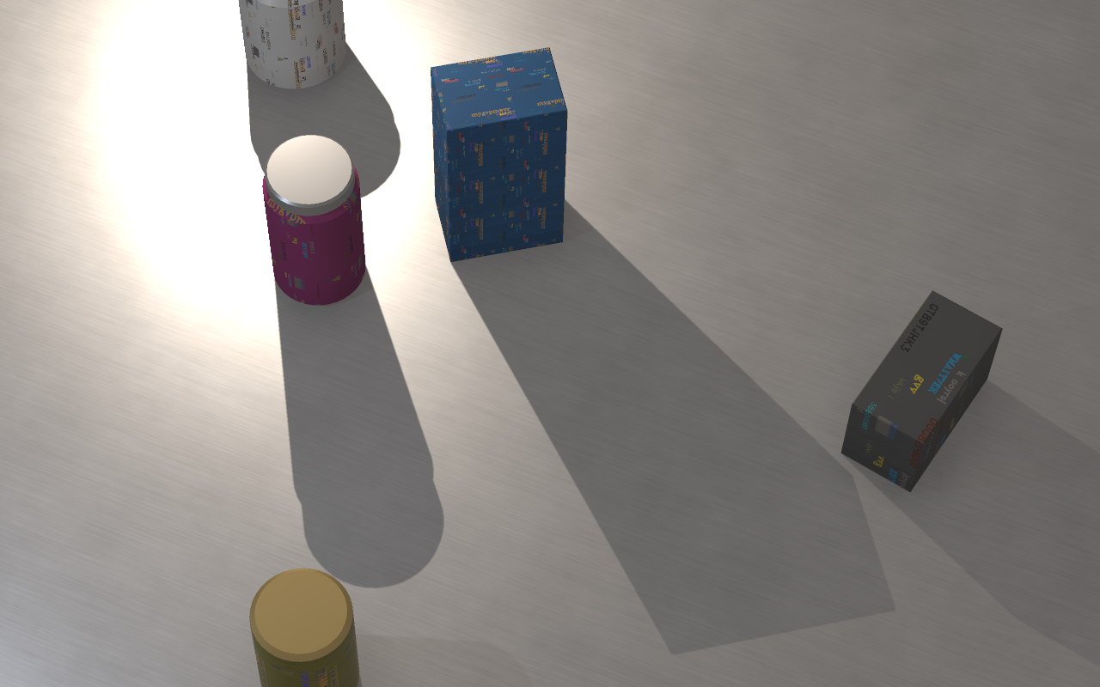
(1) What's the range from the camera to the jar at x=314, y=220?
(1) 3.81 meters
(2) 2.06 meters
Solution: 2
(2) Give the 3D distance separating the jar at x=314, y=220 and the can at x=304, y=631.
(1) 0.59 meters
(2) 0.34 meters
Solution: 2
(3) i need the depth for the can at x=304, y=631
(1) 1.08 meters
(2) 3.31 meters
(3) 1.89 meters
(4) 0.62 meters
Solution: 3
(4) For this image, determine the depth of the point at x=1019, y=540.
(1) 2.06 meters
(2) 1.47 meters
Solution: 1
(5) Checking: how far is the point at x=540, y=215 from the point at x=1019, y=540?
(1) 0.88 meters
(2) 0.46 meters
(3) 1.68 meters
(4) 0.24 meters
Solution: 2
